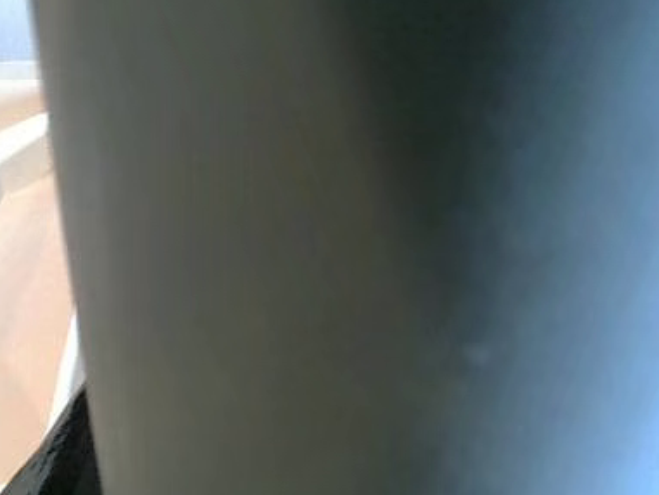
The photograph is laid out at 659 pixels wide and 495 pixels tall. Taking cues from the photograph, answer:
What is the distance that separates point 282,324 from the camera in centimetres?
4.8

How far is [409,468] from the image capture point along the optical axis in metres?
0.051

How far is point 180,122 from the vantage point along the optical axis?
0.046 m

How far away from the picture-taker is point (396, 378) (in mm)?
49

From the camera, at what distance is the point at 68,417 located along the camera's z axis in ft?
0.227

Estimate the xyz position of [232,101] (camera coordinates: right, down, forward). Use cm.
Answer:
(-0.6, -0.9, 4.4)

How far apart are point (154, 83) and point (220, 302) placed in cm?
1.5

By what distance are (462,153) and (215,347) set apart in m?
0.022

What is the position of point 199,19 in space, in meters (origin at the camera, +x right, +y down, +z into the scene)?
(-0.008, -0.014, 0.043)

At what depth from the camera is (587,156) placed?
0.144 ft

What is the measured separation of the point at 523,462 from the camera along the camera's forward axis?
52 millimetres

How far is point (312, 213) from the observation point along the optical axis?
0.045 m

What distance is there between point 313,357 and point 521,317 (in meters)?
0.014

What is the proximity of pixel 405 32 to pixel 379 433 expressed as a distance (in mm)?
27

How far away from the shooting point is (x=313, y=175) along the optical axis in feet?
0.144

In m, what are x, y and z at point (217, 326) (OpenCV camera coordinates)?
(-0.008, 0.006, 0.049)
